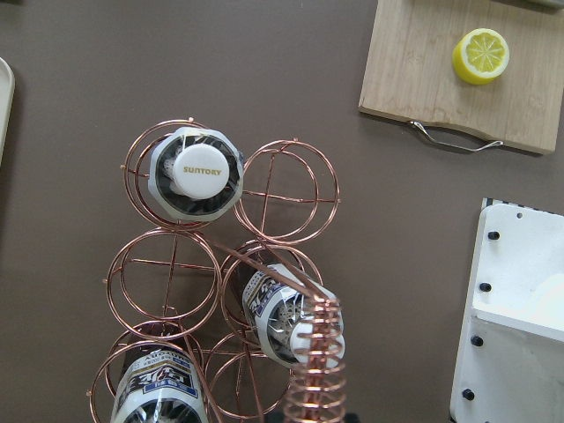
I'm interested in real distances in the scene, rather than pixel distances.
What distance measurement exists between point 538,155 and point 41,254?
583 millimetres

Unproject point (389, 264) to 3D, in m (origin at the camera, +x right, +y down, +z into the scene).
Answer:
(0.123, 0.059, 0.471)

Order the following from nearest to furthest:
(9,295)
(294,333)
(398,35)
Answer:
1. (294,333)
2. (9,295)
3. (398,35)

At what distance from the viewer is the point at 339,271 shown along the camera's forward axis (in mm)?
467

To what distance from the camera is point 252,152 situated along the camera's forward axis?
1.540 ft

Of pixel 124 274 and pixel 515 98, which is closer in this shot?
pixel 124 274

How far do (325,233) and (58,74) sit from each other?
350 millimetres

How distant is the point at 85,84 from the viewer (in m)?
0.46

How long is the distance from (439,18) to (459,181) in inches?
7.62

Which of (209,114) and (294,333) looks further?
(209,114)

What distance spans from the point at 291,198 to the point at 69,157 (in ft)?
0.82

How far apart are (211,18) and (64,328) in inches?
15.13

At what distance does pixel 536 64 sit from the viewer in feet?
1.59

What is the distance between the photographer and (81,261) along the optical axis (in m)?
0.45

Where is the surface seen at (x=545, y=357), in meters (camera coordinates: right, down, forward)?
(0.290, 0.158, 0.450)

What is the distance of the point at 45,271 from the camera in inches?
17.43

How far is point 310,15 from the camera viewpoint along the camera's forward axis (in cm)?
48.7

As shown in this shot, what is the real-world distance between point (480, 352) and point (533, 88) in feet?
1.03

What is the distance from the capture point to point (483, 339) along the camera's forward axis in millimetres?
458

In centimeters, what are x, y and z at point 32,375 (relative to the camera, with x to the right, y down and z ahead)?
(-26.6, 17.2, 43.4)

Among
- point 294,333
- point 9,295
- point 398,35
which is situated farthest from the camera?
point 398,35

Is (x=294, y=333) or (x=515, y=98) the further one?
(x=515, y=98)

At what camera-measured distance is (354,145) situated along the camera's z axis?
18.86 inches
